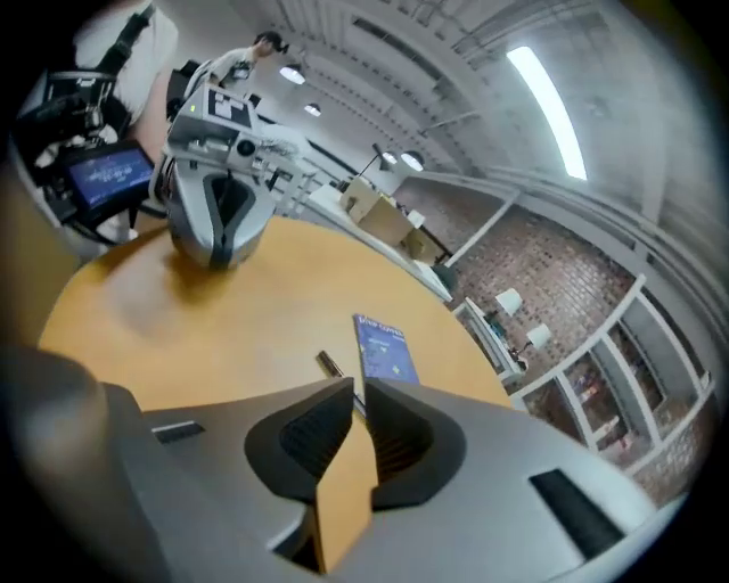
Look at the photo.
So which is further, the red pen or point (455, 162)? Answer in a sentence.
This image doesn't seem to have a red pen in it.
At which pixel can you see a pen, and how far away, in inches?
(329, 363), 6.1in
